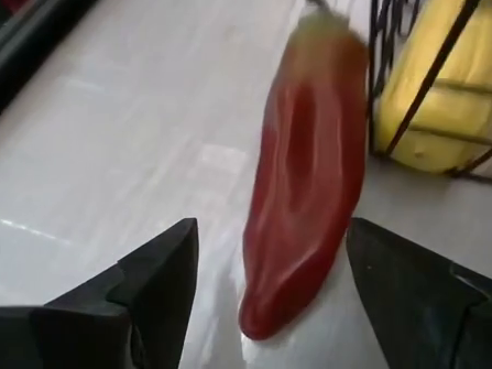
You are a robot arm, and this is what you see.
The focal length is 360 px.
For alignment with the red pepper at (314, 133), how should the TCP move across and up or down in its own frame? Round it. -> 2cm right and 3cm up
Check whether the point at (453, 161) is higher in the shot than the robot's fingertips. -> yes
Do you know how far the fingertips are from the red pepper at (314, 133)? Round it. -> approx. 4cm
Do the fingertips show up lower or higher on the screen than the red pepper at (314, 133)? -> lower
